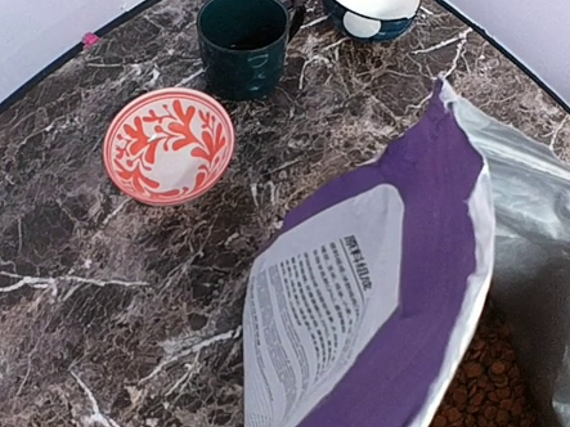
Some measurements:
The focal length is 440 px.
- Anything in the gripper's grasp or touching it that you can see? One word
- Nothing
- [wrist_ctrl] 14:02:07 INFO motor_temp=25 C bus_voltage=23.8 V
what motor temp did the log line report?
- The log reported a motor temperature of 25 C.
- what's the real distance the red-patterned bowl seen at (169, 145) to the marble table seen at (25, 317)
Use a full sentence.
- A straight line from the red-patterned bowl seen at (169, 145) to the marble table seen at (25, 317) would be 21.3 centimeters long.
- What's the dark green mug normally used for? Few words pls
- Drinking hot beverages
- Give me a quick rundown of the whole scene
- A dark marbled surface with white veins holds a small red-and-white patterned bowl, a dark green mug and part of a blue-and-white item at the top edge. On the right is an open purple-and-white bag with a silver lining and small brown pieces inside. Pale walls show at the top corners.
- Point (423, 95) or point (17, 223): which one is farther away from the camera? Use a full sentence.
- From the camera's viewpoint, the farther of point (423, 95) and point (17, 223) is point (423, 95).
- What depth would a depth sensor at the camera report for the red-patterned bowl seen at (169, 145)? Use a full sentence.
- The red-patterned bowl seen at (169, 145) appears at a camera distance of 41.1 centimeters.
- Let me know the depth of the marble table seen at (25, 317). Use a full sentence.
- Along the camera's viewing axis, the marble table seen at (25, 317) is 35.5 centimeters out.
